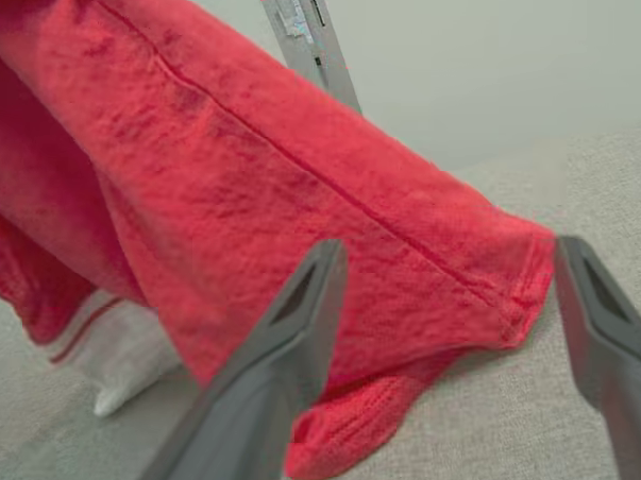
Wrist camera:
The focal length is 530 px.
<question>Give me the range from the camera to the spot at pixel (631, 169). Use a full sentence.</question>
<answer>Measured from the camera, the spot at pixel (631, 169) is 34.0 centimetres away.</answer>
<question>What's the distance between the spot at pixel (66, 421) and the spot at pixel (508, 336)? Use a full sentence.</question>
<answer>The real-world distance between the spot at pixel (66, 421) and the spot at pixel (508, 336) is approximately 25.5 centimetres.</answer>
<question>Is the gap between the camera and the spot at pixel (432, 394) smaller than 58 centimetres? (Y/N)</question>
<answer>Y</answer>
